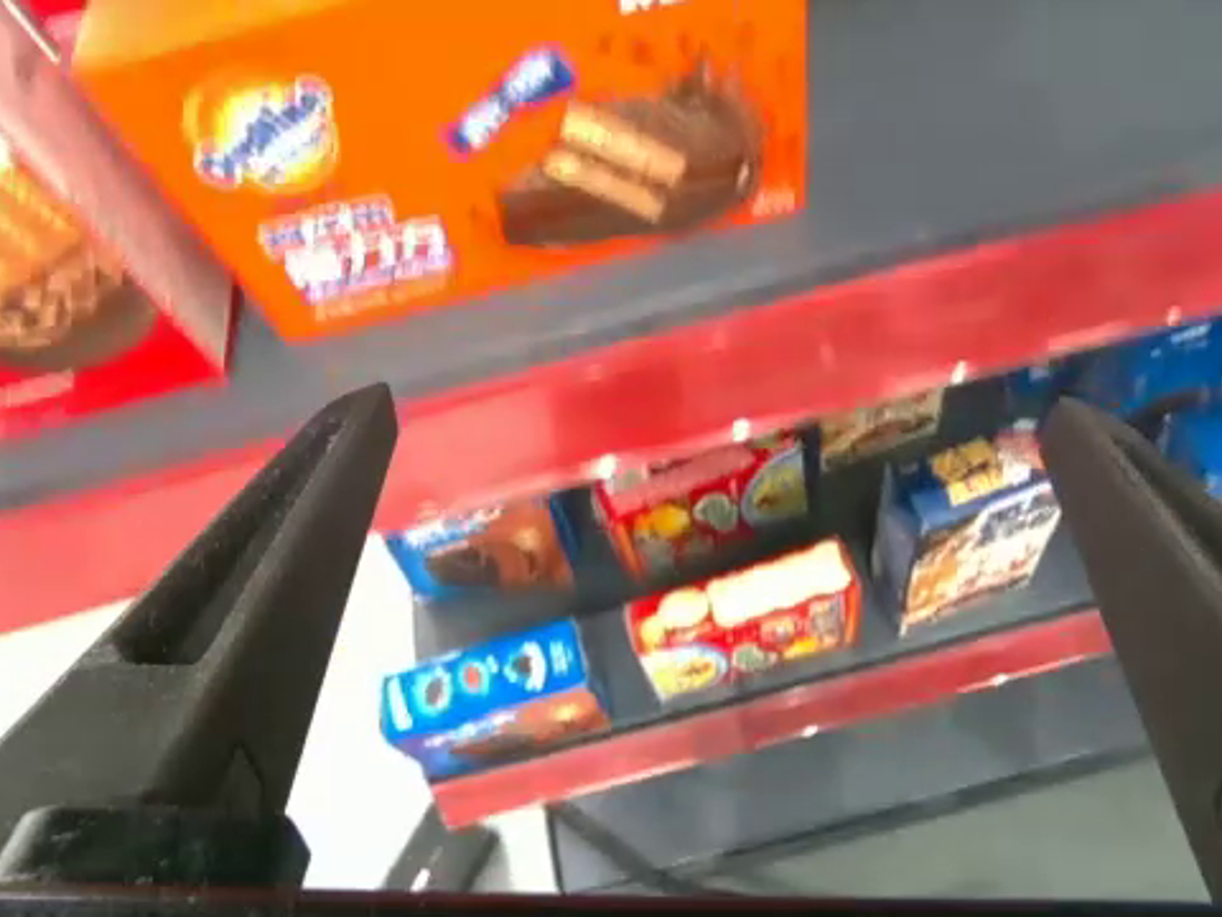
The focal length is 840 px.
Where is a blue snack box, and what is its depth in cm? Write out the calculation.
Location: (490, 701)
Edges: (383, 735), (587, 671)
Size in pixels = sqrt((587 - 383)^2 + (735 - 671)^2) = 214 px
Real size: about 13.3 cm
Distance from the camera = focal length * real size / size in pixels = 840 * 13.3 / 214 = 52.2 cm
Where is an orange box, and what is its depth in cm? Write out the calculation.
Location: (411, 154)
Edges: (151, 169), (803, 169)
Size in pixels = 803 - 151 = 652 px
Real size: about 17.5 cm
Distance from the camera = focal length * real size / size in pixels = 840 * 17.5 / 652 = 22.5 cm
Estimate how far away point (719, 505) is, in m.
0.60
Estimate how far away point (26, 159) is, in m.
0.19
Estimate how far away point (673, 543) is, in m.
0.62
